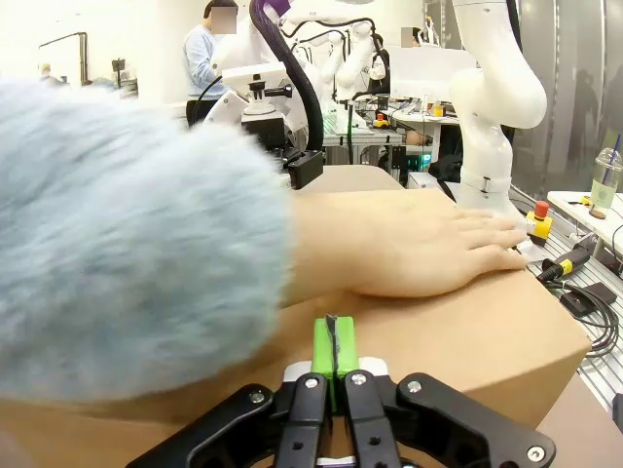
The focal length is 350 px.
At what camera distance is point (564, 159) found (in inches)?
108.08

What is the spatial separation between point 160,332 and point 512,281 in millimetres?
217

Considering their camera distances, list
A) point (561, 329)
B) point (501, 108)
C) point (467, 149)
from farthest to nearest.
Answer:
point (467, 149) > point (501, 108) > point (561, 329)

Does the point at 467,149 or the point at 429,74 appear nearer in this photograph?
the point at 467,149

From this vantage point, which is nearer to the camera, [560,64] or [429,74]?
[429,74]

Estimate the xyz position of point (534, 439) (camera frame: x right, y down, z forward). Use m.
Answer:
(0.056, 0.050, 0.065)

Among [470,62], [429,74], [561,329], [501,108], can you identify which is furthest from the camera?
[429,74]

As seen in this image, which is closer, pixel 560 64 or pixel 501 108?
pixel 501 108

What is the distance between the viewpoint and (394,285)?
18.7 cm

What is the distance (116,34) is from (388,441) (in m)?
5.191

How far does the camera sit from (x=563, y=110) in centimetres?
255.3

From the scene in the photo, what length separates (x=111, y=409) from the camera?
0.411ft

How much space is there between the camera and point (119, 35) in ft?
11.990

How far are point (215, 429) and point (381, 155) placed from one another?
2.405m

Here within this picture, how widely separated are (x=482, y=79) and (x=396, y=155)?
1.752 metres

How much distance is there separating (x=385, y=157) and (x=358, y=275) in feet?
7.452

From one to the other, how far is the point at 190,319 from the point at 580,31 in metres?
3.391

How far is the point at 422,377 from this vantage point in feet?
0.331

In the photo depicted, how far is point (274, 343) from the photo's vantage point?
0.172 metres

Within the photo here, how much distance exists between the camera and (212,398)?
141 mm

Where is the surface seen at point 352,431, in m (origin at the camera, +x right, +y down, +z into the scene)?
(0.011, 0.050, 0.082)

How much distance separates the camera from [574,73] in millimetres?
2197

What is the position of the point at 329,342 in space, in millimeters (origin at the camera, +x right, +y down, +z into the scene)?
(8, 41, 135)
